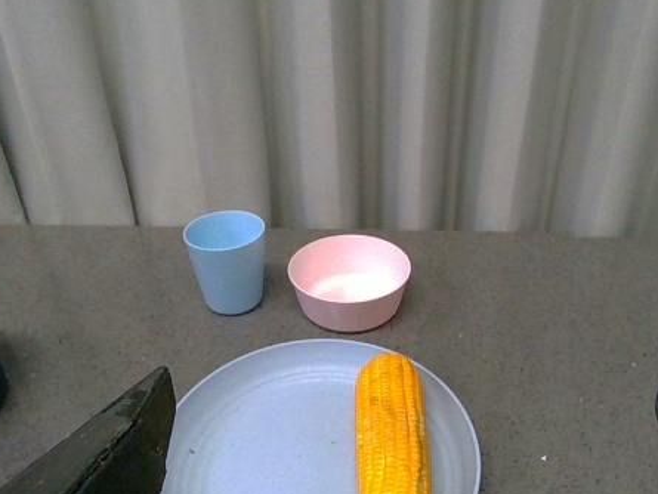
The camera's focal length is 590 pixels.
Input: Give me the depth of the spot at column 633, row 48. In cm, please.
Output: 59.6 cm
Input: Tell me the distance between the camera and the spot at column 433, row 243. In cm, please.
Output: 70.3 cm
Input: what is distance between the spot at column 433, row 243 and the spot at column 210, row 204
In cm, please.
Output: 27.6 cm
Input: How far from the camera would you say the spot at column 442, row 212 is? In cm, please.
Output: 74.0 cm
